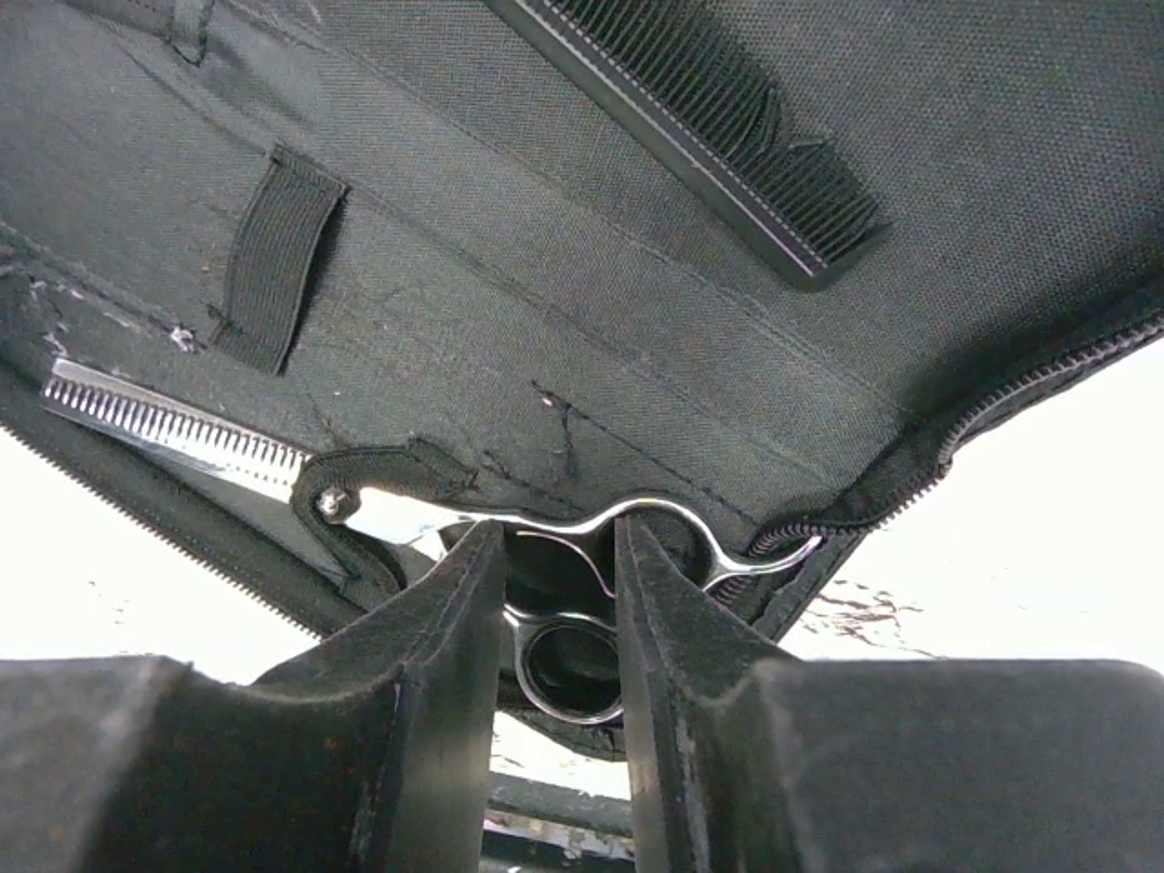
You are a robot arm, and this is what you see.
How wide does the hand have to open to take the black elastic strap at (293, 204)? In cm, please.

roughly 1.6 cm

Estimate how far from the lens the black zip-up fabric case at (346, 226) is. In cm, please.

It's about 14.3 cm away.

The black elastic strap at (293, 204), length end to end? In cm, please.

4.5 cm.

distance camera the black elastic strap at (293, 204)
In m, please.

I'd say 0.142 m.

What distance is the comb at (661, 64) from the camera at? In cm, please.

11.8 cm, roughly.

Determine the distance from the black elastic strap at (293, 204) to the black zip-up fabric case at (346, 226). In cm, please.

They're about 1.1 cm apart.

